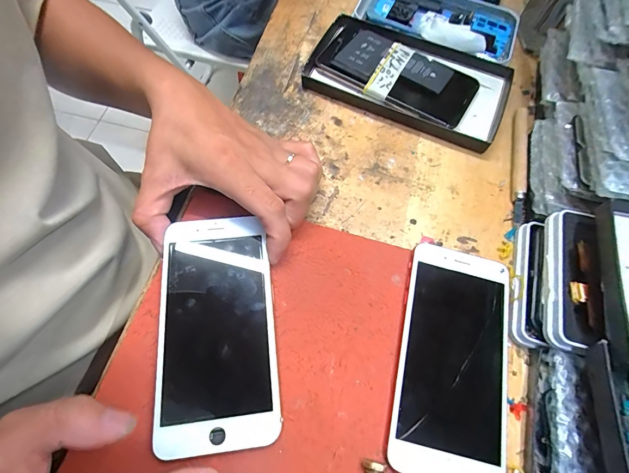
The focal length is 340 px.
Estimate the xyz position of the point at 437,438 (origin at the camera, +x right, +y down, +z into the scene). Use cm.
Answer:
(7.9, 12.9, 21.8)

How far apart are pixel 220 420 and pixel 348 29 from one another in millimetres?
373

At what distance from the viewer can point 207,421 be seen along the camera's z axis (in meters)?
0.21

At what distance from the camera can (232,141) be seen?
246 mm

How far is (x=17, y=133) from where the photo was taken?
244mm

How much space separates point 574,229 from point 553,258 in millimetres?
25

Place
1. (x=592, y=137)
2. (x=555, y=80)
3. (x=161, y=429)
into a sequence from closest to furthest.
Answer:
(x=161, y=429) < (x=592, y=137) < (x=555, y=80)

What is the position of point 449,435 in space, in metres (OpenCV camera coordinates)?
(0.087, 0.129, 0.220)

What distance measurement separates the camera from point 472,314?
25.5 centimetres

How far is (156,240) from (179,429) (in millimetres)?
128

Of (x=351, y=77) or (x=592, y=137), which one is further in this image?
(x=351, y=77)

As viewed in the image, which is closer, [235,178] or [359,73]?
[235,178]

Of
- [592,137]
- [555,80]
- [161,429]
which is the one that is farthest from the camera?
[555,80]

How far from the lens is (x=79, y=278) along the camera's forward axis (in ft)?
0.91

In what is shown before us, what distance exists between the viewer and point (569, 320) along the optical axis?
0.737 feet

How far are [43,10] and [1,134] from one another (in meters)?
0.15

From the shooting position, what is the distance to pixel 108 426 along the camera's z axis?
7.16 inches

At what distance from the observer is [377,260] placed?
27.0 centimetres

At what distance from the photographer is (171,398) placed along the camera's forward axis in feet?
0.71

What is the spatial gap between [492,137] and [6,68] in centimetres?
39.6

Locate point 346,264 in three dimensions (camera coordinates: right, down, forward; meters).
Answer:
(0.025, 0.022, 0.269)

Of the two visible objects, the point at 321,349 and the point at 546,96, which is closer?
the point at 321,349

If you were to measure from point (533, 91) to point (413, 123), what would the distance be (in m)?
0.14
